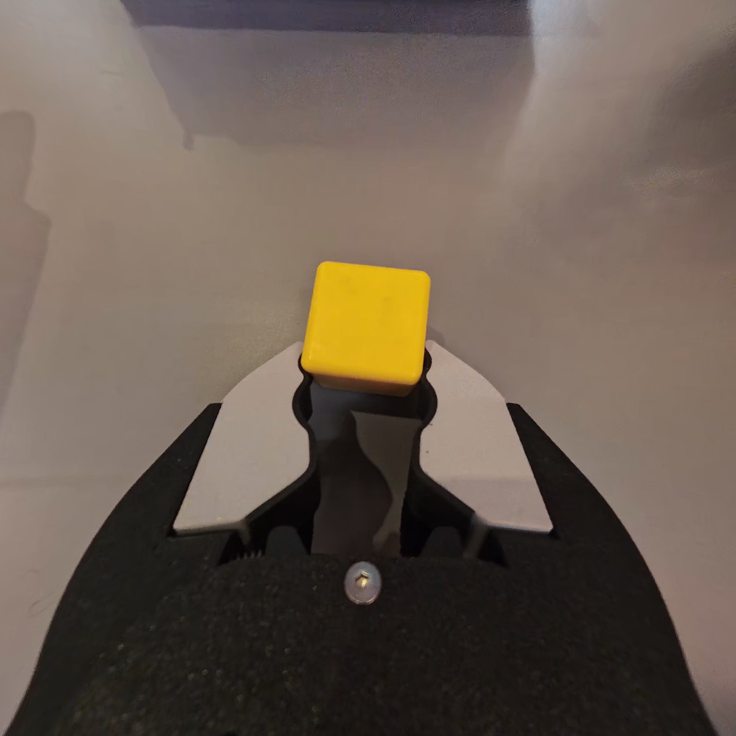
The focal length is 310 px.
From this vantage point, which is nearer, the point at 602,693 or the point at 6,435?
the point at 602,693

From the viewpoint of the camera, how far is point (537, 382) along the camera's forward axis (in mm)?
142

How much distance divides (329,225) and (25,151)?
0.182 m

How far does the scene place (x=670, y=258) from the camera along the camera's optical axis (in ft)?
0.504

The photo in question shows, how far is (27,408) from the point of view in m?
0.144

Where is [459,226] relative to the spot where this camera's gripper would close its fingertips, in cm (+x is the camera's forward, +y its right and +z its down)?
(1.7, 4.9, -6.4)

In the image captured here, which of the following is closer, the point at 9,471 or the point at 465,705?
the point at 465,705

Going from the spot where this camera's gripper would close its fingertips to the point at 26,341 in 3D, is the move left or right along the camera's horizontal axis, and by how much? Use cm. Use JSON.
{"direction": "left", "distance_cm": 16.6}

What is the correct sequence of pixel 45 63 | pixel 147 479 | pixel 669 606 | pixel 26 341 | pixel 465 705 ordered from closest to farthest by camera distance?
pixel 465 705
pixel 147 479
pixel 669 606
pixel 26 341
pixel 45 63

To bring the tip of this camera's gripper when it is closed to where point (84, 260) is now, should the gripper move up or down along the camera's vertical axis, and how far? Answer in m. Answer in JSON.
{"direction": "up", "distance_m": 0.046}

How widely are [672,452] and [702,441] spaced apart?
1.5 cm

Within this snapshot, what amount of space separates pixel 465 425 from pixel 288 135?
0.186 meters

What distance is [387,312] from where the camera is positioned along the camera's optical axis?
10.7 cm

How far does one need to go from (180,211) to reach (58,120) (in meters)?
0.100

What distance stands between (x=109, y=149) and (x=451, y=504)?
24.9cm

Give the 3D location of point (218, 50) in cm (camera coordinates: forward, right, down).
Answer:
(18.9, -9.1, -19.4)

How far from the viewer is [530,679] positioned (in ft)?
0.131

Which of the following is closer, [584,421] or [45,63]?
[584,421]

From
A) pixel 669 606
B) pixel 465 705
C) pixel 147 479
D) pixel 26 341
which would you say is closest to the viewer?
pixel 465 705

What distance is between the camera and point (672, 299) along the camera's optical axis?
149 millimetres

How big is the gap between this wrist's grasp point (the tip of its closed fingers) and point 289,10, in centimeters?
22.6

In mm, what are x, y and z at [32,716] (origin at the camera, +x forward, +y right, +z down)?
(40, -43, 45)

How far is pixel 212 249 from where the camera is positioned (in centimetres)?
16.0

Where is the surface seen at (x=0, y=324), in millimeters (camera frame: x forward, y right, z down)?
(154, -183, -22)

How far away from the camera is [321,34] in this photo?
19.0 cm

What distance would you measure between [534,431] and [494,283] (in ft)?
0.309

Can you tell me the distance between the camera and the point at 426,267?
156mm
